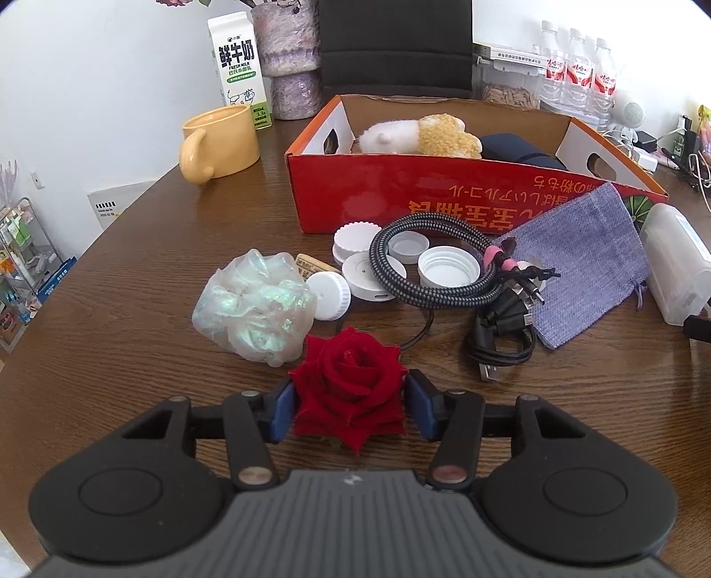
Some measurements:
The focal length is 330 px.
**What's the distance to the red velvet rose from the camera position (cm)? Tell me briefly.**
Approximately 13.0 cm.

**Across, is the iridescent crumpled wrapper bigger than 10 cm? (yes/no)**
No.

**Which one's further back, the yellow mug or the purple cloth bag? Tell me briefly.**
I'd go with the yellow mug.

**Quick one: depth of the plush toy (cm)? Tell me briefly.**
Looks like 31.6 cm.

